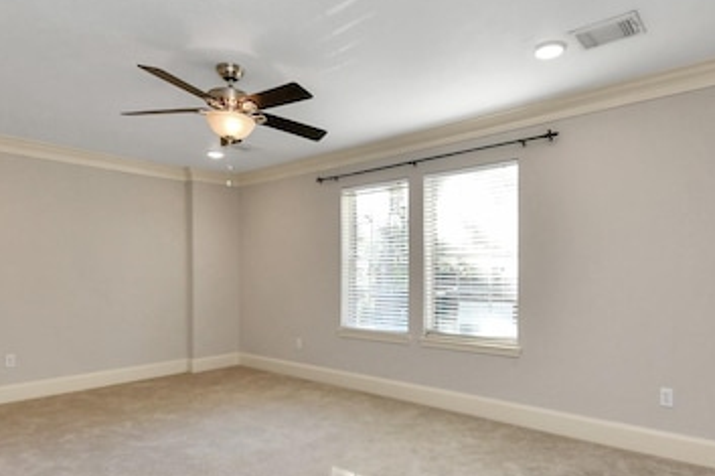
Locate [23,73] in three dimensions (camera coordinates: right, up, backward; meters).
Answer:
(-2.07, 1.00, -3.44)

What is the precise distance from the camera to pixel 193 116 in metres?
4.19

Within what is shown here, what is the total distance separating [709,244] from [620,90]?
1.17 m

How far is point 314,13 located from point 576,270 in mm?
2479

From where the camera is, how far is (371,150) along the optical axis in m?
5.19

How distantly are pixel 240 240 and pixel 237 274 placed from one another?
17.4 inches

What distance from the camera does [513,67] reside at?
325 centimetres

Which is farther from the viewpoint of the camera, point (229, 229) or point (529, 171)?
point (229, 229)

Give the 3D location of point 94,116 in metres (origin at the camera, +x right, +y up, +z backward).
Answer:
(-2.06, 0.94, -4.29)

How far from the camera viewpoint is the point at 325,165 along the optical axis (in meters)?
5.71

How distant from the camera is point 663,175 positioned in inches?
132

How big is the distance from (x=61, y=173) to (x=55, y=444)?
2.82m

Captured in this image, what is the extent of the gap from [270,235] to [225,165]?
960mm

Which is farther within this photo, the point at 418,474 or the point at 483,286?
the point at 483,286

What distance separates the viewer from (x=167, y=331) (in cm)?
615

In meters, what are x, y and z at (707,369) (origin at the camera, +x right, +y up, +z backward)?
(2.17, -0.82, -3.08)

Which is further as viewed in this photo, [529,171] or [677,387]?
[529,171]

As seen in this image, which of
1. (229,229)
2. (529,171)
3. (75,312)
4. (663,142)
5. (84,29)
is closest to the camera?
(84,29)

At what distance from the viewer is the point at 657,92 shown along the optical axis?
11.1 feet

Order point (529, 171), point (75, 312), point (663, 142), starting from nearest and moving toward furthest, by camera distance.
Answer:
point (663, 142), point (529, 171), point (75, 312)

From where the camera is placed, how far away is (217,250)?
6567mm

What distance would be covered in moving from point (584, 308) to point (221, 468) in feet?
8.79

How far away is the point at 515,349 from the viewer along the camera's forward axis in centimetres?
400
